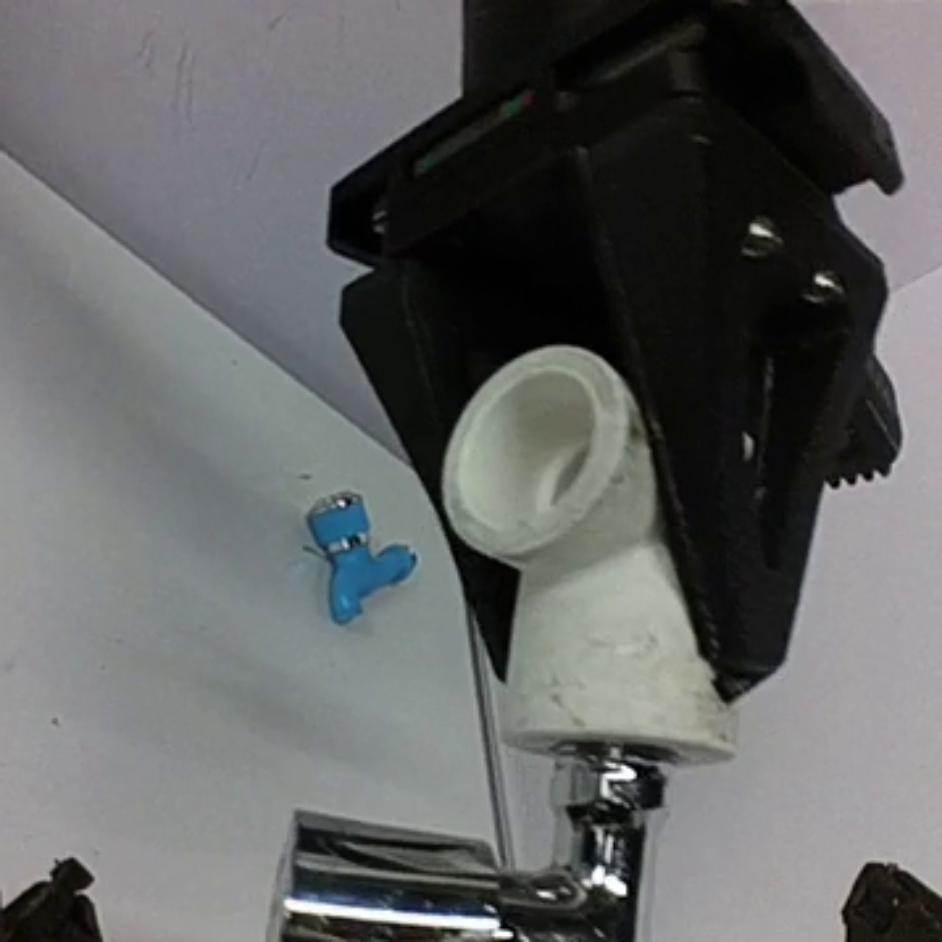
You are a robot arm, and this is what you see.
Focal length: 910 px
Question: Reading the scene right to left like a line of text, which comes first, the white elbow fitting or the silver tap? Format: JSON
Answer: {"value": "the white elbow fitting"}

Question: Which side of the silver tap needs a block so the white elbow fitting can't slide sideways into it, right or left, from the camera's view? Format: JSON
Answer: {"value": "right"}

